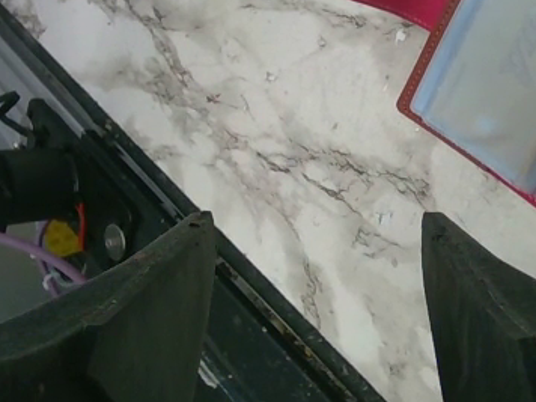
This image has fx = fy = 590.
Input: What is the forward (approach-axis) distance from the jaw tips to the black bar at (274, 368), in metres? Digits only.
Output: 0.054
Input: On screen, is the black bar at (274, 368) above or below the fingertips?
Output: below
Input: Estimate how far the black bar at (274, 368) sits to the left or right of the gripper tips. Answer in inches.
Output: left: 1.4
